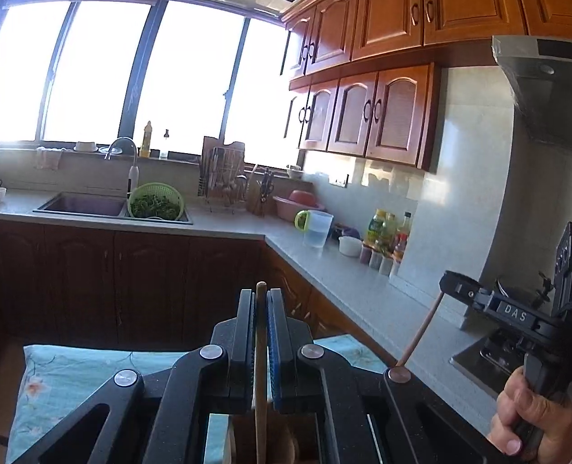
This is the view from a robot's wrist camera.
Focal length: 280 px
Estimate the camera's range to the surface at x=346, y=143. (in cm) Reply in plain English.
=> The camera is separated from the surface at x=346, y=143 by 135.7 cm.
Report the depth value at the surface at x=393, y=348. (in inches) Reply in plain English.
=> From the lens, the surface at x=393, y=348 is about 25.1 in away.
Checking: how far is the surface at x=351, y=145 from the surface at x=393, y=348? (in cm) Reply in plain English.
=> The direct distance between the surface at x=351, y=145 and the surface at x=393, y=348 works out to 98.6 cm.
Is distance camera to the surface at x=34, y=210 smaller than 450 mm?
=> no
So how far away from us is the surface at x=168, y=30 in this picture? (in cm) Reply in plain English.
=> The surface at x=168, y=30 sits 146.7 cm from the camera.
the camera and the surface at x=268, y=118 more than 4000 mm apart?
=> no
